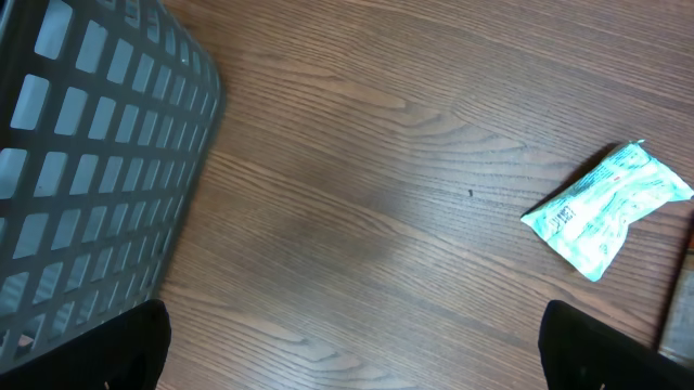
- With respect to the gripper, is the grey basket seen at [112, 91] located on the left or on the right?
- left
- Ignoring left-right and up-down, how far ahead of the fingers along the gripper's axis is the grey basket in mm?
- 153 mm
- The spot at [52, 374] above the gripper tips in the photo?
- no
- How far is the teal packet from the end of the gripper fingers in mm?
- 333 mm
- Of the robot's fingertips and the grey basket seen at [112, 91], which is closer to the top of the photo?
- the grey basket seen at [112, 91]
